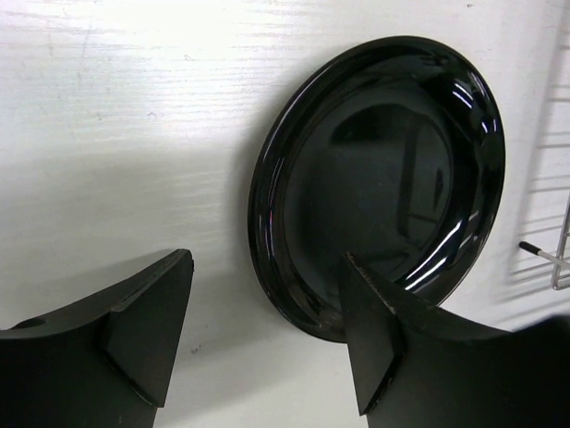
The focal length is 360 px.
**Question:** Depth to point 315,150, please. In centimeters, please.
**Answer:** about 16.4 cm

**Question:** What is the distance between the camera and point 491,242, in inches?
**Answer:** about 9.7 in

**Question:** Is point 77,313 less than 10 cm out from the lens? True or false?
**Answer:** true

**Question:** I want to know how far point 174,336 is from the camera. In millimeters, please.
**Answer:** about 126 mm

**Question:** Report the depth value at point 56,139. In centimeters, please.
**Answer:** about 12.8 cm

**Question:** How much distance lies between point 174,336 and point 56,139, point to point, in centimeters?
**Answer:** about 8.2 cm

